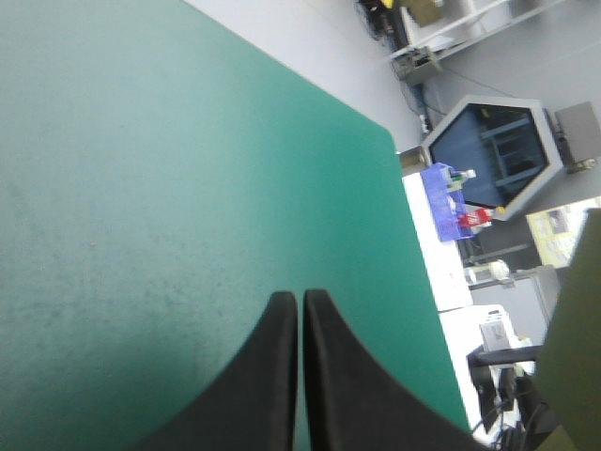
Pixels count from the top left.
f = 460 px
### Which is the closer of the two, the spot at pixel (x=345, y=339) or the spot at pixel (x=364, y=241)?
spot at pixel (x=345, y=339)

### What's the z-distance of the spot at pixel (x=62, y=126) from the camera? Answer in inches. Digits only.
13.7

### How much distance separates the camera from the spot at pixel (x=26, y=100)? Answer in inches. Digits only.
13.0

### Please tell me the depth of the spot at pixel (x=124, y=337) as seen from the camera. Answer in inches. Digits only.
13.3

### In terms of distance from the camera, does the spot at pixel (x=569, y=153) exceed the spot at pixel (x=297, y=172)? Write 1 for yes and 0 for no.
1

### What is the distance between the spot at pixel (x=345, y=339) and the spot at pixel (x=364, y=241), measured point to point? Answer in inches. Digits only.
25.5

